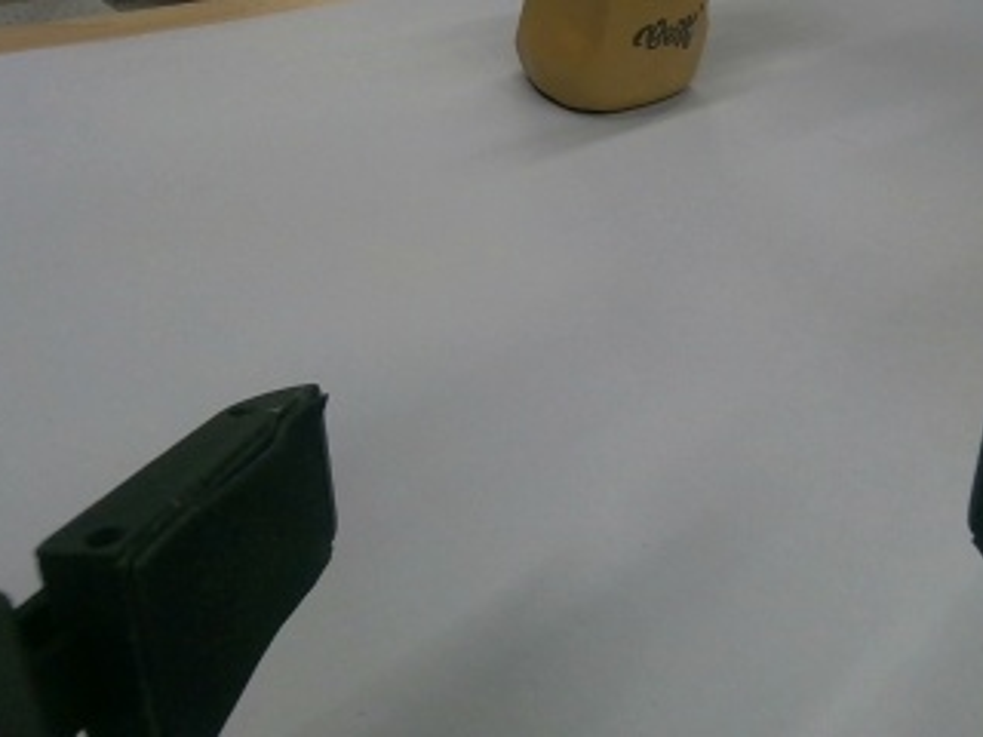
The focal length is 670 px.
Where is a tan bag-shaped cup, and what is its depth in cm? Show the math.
Position in the image: (615, 53)
Opposite edges: (520, 56), (698, 56)
Span in the image = 698 - 520 = 178 px
Real span ≈ 7.8 cm
Depth = focal length · real span / span in the image = 670 · 7.8 / 178 = 29.4 cm
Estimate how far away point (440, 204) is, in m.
0.237
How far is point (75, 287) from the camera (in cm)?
19.4
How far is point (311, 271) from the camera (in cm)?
20.7
